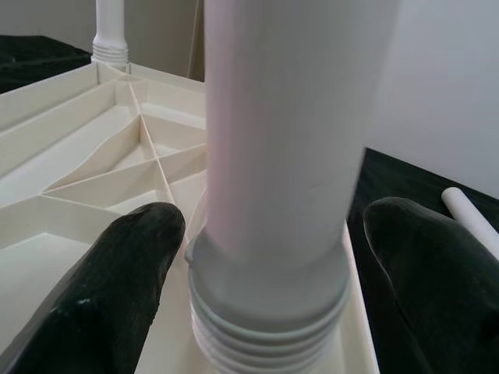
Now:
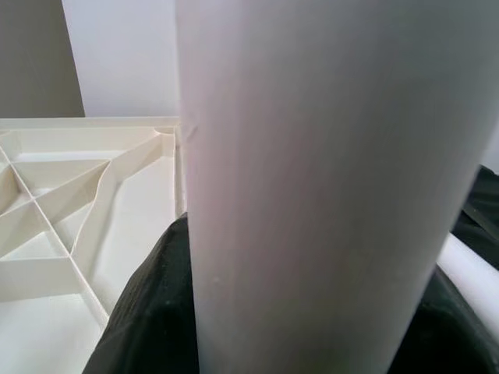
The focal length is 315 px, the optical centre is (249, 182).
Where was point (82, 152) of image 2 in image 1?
[201, 120]
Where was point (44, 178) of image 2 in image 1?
[164, 135]
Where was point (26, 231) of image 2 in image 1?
[143, 186]
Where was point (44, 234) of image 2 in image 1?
[155, 193]
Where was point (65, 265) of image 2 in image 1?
hidden
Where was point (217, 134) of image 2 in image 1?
out of view
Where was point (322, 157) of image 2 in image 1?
out of view
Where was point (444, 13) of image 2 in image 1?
out of view
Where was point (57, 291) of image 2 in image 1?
hidden
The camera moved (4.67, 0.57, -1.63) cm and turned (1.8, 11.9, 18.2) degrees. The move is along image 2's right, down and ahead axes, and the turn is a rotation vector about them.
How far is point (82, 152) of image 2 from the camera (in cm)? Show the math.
Match in image 1: (201, 120)
Lens distortion: small
Corrected for the turn = (201, 120) rotated by (-1.8, -11.9, -18.2) degrees = (116, 156)
Parallax in x = 116 - 82 = 34 px
Pixels from centre = 116 - 249 = -133 px
Depth = (focal length · move right - pixels from centre · move ahead) / parallax = (315 · 4.67 - (-133) · (-1.63)) / 34 = (1471.05 - 216.79) / 34 = 1254.26 / 34 = 36.9 cm
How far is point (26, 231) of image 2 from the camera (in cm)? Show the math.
Match in image 1: (143, 186)
Lens distortion: small
Corrected for the turn = (143, 186) rotated by (-1.8, -11.9, -18.2) degrees = (73, 244)
Parallax in x = 73 - 26 = 47 px
Pixels from centre = 73 - 249 = -176 px
Depth = (focal length · move right - pixels from centre · move ahead) / parallax = (315 · 4.67 - (-176) · (-1.63)) / 47 = (1471.05 - 286.88) / 47 = 1184.17 / 47 = 25.2 cm
